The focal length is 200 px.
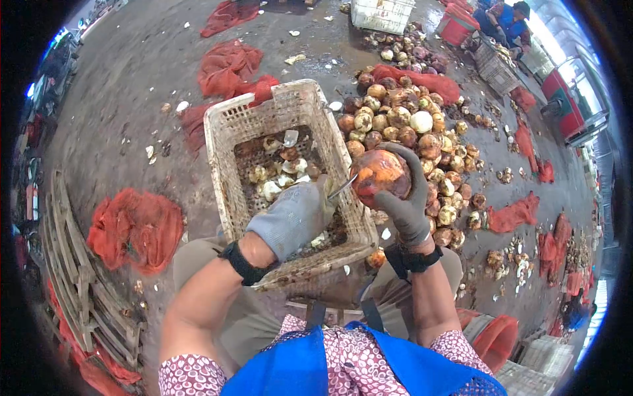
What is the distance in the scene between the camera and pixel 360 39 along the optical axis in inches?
36.17

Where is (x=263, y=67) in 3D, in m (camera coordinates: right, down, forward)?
(-0.287, -0.673, 0.862)

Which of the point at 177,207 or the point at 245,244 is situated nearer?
the point at 245,244

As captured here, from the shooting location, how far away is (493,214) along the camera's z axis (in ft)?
2.60

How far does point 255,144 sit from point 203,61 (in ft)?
2.36

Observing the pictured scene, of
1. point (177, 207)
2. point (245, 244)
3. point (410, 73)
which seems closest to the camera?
point (245, 244)

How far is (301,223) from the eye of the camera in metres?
0.26

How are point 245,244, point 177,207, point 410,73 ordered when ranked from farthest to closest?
1. point 410,73
2. point 177,207
3. point 245,244

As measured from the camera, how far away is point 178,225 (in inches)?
26.26

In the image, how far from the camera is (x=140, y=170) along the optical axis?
710 millimetres

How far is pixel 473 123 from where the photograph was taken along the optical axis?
0.91m

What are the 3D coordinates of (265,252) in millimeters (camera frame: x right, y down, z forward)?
(-66, 68, 237)

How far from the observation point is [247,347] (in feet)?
0.85

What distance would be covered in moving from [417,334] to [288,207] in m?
0.34

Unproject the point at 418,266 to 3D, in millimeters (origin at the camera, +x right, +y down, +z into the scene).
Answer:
(170, 118, 303)

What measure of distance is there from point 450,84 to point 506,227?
2.981 ft

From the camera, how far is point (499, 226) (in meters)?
0.79

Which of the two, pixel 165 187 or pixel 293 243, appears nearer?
pixel 293 243

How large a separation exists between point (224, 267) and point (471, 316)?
3.092 feet

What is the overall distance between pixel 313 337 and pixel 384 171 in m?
0.25

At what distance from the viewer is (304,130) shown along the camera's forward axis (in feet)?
2.57

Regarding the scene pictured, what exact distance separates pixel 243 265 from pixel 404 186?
239 millimetres

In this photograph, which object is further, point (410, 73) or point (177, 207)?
point (410, 73)
